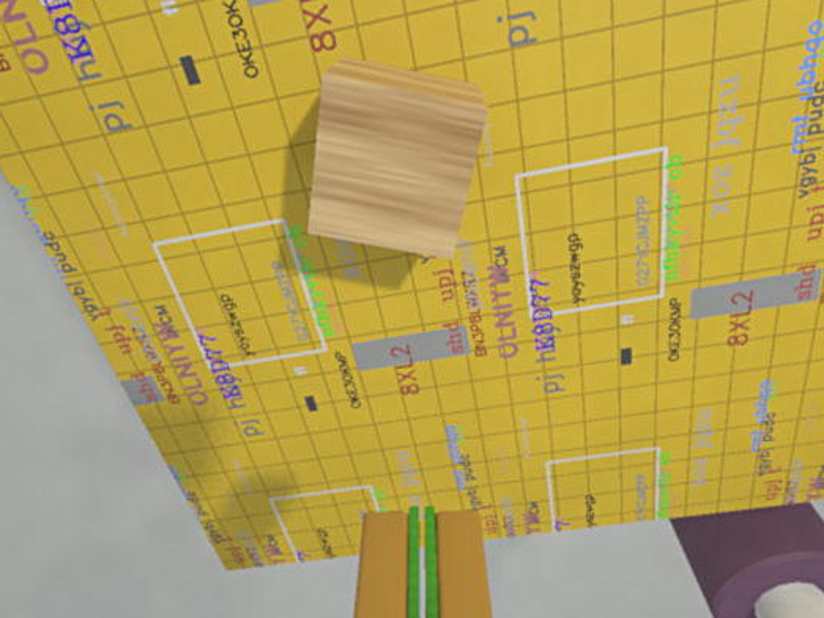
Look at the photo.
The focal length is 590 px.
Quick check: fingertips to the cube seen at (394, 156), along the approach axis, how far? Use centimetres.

11.2

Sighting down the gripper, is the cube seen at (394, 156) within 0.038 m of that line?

Nope.

